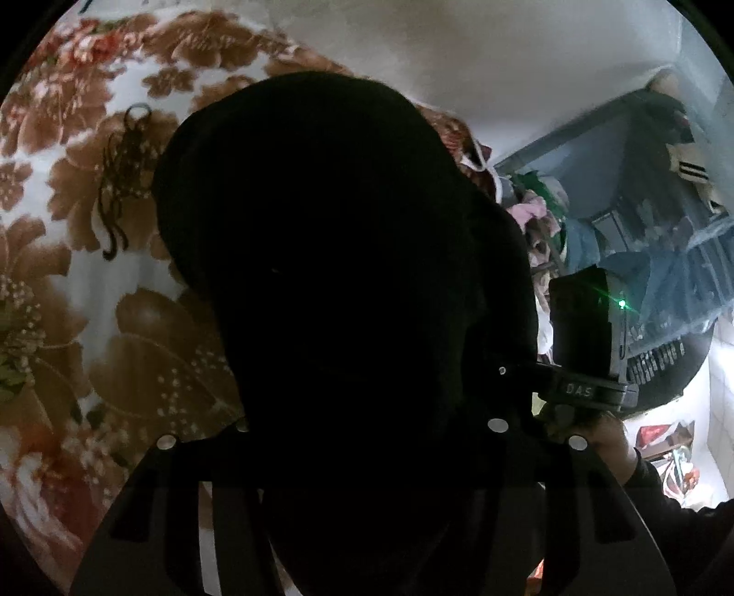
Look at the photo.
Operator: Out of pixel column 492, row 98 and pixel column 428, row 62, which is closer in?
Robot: pixel column 428, row 62
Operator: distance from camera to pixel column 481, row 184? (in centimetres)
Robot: 78.3cm
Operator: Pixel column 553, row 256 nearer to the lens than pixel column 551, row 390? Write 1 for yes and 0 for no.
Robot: 0
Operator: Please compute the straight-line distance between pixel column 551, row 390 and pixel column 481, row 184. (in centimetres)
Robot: 80.3cm
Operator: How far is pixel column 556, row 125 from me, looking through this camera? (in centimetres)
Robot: 74.8cm
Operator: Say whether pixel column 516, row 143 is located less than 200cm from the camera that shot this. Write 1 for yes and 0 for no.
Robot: 1
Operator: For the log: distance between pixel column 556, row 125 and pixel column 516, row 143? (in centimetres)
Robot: 19.9cm
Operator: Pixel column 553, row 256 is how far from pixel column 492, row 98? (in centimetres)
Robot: 58.8cm
